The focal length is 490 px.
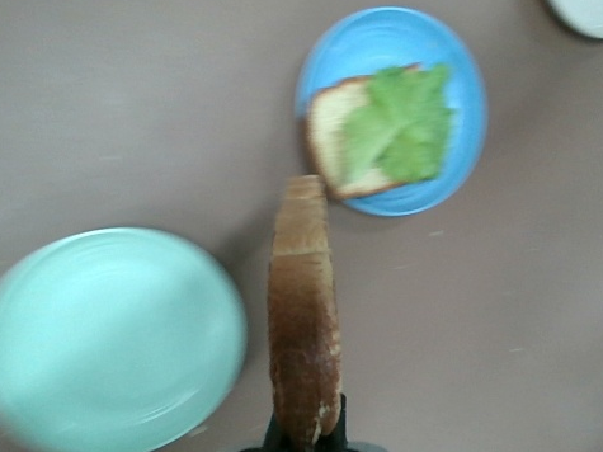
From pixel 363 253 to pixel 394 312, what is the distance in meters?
0.076

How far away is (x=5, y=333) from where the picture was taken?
0.414 metres

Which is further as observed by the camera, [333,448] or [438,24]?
[438,24]

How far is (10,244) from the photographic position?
1.399 feet

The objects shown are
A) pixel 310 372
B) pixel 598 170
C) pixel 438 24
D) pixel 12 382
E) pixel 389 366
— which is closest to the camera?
pixel 310 372

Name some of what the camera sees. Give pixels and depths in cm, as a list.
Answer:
- ruffled lettuce leaf (400, 122): 44.4 cm
- bread slice (326, 140): 43.8 cm
- pale green plate (103, 338): 44.3 cm
- blue plate (451, 51): 49.2 cm

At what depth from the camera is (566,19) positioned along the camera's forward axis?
51.7cm

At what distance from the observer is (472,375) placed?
556 millimetres

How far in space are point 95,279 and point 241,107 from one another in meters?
0.199

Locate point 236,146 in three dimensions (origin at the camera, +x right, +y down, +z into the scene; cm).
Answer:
(-5.9, -7.3, 46.2)

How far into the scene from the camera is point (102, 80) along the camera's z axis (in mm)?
429

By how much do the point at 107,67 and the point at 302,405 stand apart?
1.282 ft

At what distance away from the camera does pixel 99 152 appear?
0.435 m

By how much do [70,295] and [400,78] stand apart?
0.348m

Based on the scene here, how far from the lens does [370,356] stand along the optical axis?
0.520 metres

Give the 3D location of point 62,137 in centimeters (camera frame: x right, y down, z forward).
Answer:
(-19.8, -7.3, 42.7)

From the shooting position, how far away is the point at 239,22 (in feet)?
1.483

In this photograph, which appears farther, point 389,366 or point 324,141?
point 389,366
